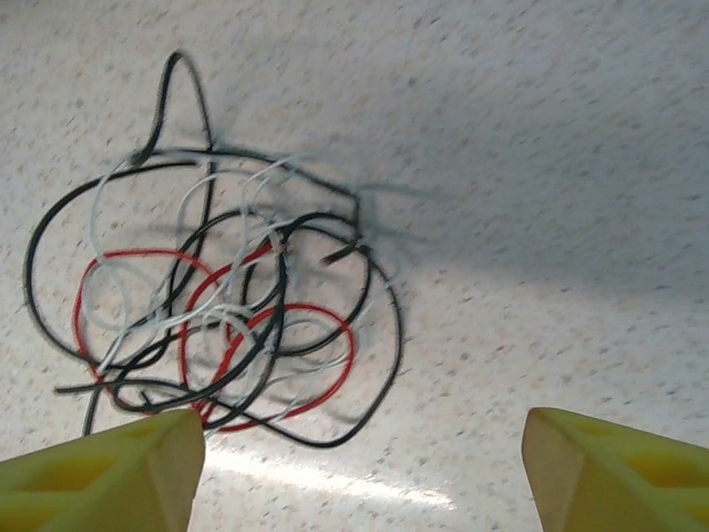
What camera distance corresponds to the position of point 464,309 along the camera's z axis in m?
0.220

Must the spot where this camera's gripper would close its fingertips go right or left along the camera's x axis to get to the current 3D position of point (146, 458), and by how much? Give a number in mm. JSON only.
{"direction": "left", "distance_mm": 36}

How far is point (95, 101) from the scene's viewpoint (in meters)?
0.246

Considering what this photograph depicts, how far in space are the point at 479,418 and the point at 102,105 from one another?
26.8cm

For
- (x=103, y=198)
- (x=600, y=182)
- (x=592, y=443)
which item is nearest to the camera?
(x=592, y=443)

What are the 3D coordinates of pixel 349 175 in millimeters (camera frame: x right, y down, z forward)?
(-3, -50, 228)

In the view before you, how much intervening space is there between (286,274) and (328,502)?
121 mm

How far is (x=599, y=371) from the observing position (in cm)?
21.1

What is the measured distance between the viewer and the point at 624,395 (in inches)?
8.26

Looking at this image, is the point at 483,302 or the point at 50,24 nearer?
the point at 483,302

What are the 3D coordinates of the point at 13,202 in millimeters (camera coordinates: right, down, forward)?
(-199, -40, 249)

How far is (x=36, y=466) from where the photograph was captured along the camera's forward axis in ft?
0.225

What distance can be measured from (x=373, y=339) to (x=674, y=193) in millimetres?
165

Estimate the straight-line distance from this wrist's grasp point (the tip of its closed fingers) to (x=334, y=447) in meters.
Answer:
0.144

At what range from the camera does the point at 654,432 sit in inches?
8.18

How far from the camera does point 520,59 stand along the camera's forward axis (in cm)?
22.0

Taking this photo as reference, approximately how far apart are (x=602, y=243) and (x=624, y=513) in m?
0.181

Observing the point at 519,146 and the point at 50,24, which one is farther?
the point at 50,24

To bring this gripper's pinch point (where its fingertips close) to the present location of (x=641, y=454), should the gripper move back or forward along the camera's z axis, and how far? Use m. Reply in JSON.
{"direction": "back", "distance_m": 0.022}

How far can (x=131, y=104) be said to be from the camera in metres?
0.243

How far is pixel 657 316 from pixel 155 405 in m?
0.262

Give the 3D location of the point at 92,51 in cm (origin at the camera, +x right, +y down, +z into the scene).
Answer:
(-15.2, -12.6, 24.7)

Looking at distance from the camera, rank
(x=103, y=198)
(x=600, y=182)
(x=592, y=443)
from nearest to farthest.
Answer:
(x=592, y=443) → (x=600, y=182) → (x=103, y=198)

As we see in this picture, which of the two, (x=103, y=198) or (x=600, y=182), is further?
(x=103, y=198)

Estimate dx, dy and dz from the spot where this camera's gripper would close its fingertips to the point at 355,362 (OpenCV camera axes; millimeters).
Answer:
(-2, 13, 132)

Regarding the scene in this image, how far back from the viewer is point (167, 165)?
23.9 centimetres

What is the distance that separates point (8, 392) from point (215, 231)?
6.04 inches
